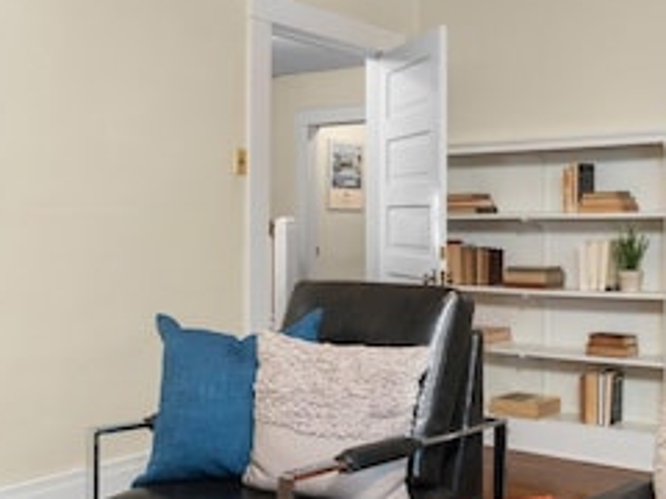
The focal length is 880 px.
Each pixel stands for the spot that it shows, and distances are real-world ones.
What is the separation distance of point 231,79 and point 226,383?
215 centimetres

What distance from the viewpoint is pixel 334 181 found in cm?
752

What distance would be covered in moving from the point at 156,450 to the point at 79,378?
142 cm

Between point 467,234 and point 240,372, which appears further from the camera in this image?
point 467,234

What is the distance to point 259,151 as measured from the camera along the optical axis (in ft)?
13.9

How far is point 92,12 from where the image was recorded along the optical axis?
371 centimetres

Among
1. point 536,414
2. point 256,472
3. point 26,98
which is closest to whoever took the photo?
point 256,472

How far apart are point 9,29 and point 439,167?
1781 millimetres

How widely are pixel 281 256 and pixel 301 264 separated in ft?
9.42

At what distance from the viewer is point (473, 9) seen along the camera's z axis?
482 cm

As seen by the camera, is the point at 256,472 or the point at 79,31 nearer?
the point at 256,472

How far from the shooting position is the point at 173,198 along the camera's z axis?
3.95 meters

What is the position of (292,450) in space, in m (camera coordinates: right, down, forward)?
(-0.08, 0.47, 2.12)

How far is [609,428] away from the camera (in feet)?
13.3

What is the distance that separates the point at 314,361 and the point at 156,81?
2.05 metres

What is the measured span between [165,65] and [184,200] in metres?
0.58

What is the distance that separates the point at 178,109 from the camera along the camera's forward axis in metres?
3.97

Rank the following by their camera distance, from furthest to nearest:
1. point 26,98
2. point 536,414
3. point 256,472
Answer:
1. point 536,414
2. point 26,98
3. point 256,472

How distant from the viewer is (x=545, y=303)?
4.53m

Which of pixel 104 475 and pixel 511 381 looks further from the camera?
pixel 511 381

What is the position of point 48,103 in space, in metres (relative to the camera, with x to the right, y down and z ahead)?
(-1.03, -0.55, 3.59)

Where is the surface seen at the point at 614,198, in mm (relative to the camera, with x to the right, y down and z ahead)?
(1366, -249, 4067)

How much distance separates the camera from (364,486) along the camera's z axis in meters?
2.07
